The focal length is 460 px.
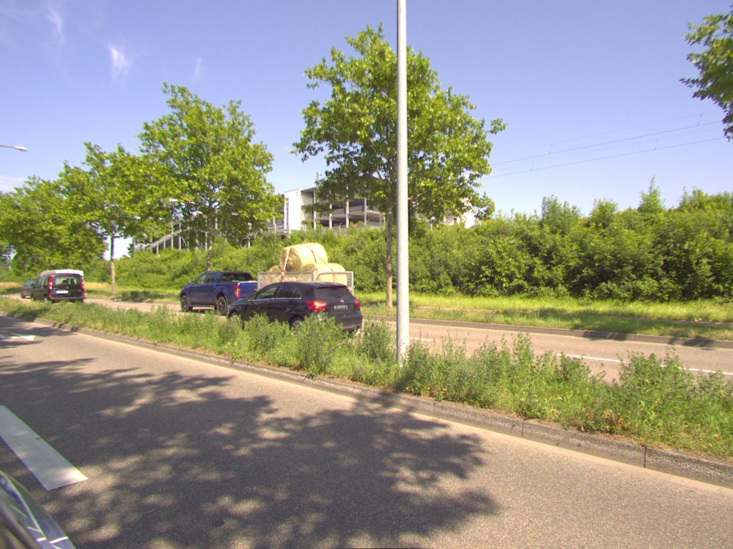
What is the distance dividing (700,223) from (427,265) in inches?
609

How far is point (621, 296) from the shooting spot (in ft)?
71.3

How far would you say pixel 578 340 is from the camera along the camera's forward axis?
10.8m

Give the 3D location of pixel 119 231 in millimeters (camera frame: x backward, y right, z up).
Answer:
(-38003, -20056, 3389)

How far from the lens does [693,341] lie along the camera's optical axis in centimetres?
968

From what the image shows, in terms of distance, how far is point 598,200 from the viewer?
1134 inches

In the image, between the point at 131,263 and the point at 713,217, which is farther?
the point at 131,263

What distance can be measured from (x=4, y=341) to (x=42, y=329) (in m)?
3.11

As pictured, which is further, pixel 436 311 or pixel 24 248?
pixel 24 248

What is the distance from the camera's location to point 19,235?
49.9 metres

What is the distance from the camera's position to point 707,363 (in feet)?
25.5

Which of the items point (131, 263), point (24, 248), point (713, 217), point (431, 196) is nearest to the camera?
point (431, 196)

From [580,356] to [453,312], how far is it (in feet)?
21.6

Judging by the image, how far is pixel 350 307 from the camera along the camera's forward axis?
9577mm

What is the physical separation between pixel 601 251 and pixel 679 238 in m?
3.46

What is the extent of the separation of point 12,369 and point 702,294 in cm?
2402

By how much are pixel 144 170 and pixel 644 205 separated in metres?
30.4

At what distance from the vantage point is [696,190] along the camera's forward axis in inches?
1061

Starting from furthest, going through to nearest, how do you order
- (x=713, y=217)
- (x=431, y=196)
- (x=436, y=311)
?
(x=713, y=217)
(x=436, y=311)
(x=431, y=196)

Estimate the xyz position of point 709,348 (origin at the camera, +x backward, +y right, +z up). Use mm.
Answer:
(-9431, 7290, -1525)

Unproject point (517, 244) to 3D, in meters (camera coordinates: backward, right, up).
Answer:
(-28.21, 9.46, 1.79)

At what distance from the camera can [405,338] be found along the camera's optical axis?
6.19 metres
